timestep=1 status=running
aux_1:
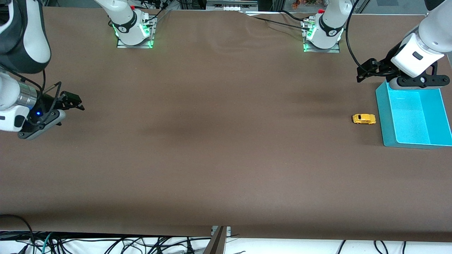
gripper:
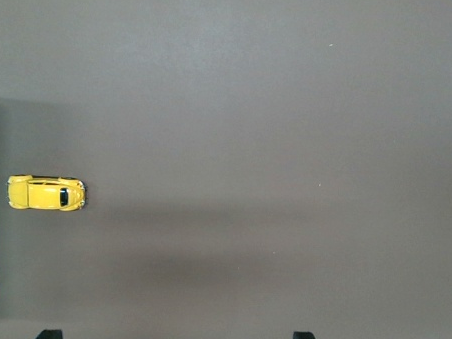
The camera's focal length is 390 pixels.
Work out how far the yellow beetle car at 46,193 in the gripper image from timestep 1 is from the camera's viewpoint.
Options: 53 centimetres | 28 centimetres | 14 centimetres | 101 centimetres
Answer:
53 centimetres
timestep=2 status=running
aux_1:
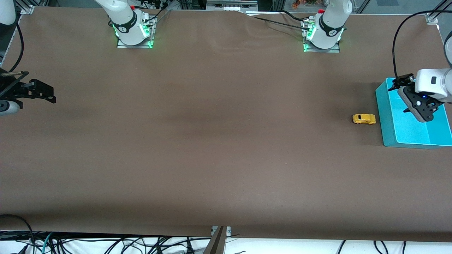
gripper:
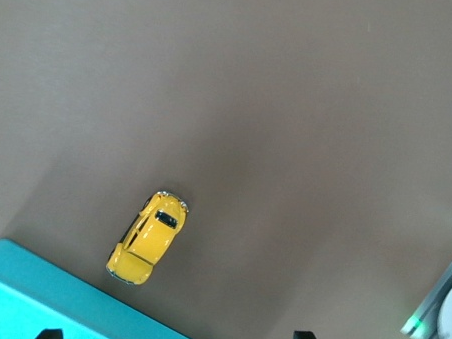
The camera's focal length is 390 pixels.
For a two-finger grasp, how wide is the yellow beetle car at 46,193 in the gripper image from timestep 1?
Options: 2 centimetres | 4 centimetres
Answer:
4 centimetres
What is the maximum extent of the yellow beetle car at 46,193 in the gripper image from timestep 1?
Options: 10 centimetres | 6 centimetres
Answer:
10 centimetres
